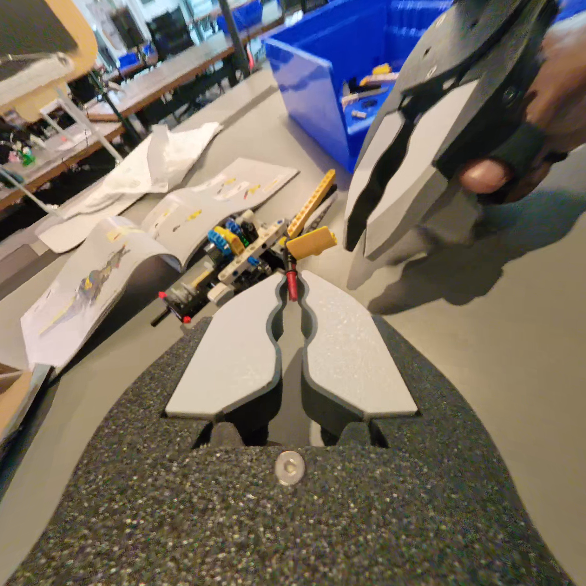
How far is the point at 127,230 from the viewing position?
0.278 metres

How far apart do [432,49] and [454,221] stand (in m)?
0.100

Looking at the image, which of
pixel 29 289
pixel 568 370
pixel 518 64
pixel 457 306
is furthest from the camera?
pixel 29 289

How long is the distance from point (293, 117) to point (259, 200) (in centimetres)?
21.9

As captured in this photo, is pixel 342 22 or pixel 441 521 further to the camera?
pixel 342 22

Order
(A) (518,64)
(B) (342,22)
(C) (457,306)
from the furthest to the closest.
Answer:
(B) (342,22) > (C) (457,306) > (A) (518,64)

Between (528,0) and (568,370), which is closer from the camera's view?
(528,0)

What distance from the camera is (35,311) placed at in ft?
0.935

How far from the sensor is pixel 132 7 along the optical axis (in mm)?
4563

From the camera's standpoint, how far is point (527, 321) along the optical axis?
0.154 metres

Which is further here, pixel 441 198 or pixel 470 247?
pixel 470 247

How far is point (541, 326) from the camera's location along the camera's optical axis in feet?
0.494

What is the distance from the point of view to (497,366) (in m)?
0.144

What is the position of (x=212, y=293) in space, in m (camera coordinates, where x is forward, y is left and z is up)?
(0.182, 0.057, -0.001)

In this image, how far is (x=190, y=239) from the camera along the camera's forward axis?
10.86 inches

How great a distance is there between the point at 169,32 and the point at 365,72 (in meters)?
3.695

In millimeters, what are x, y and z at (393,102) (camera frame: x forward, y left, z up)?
(171, -67, 126)

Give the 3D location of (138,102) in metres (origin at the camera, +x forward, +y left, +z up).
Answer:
(1.392, 0.839, 1.035)

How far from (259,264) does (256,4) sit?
2.718 metres

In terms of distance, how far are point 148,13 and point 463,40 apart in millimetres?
7261

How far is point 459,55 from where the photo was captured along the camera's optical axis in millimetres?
128

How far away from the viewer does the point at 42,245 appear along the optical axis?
406 millimetres

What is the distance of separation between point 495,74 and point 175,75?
206.1cm
